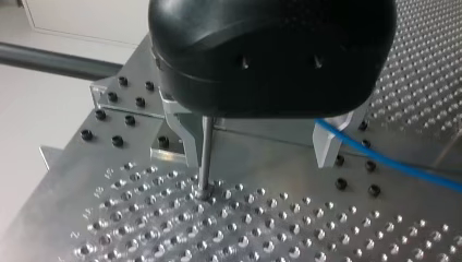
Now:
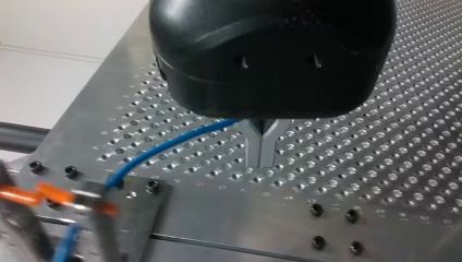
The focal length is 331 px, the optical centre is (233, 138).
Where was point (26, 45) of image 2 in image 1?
[58, 29]
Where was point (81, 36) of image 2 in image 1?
[110, 22]
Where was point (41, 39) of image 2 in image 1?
[73, 24]
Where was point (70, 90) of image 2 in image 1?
hidden
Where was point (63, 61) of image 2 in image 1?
[92, 45]
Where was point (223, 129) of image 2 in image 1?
hidden
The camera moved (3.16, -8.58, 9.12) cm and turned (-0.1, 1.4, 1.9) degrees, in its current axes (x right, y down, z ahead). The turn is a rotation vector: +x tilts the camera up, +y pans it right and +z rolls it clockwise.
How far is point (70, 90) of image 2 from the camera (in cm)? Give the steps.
In image 1: hidden, so can't triangulate
Depth by eye ≈ 144.6 cm
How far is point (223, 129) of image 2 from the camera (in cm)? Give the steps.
In image 1: hidden, so can't triangulate
Depth by eye ≈ 34.9 cm
